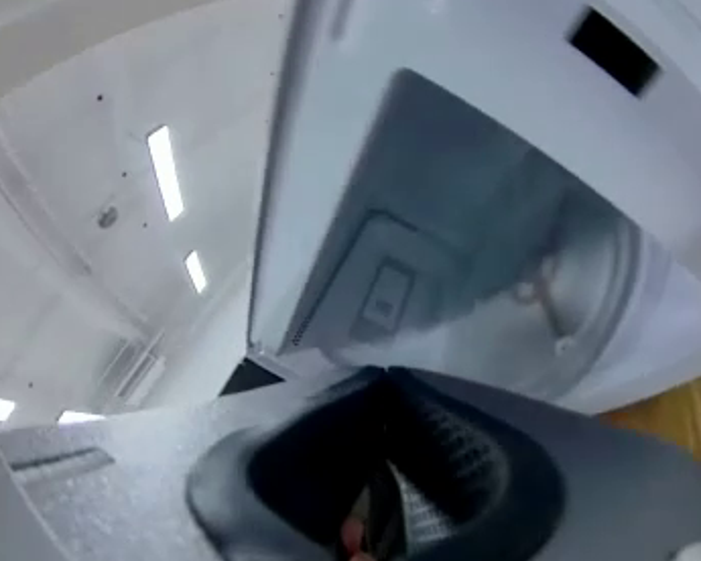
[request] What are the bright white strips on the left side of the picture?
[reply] They are lights on the ceiling.
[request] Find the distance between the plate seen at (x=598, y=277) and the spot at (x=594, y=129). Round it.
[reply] 0.17 m
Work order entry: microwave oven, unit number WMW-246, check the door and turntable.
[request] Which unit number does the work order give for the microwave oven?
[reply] WMW-246
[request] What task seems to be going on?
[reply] It looks like something is being put into or taken out of a microwave.
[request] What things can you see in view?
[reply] I can see an open microwave with a round turntable plate inside, a gripper, ceiling lights and a bit of a wooden surface.
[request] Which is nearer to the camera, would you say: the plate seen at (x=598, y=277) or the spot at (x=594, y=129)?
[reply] the spot at (x=594, y=129)
